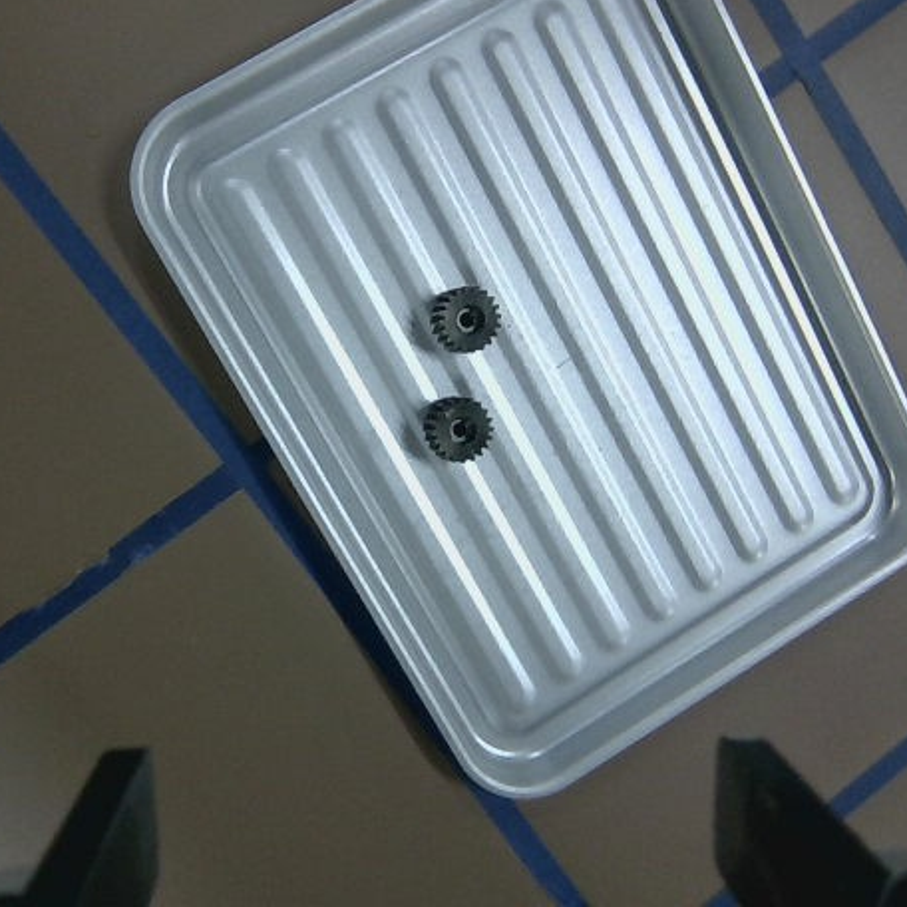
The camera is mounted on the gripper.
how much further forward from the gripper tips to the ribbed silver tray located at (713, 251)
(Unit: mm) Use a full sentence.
The along-axis distance from the fingertips to the ribbed silver tray located at (713, 251) works out to 170 mm.
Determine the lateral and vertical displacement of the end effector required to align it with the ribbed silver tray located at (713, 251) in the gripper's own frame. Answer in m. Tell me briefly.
Shift 0.109 m to the right and 0.101 m up.
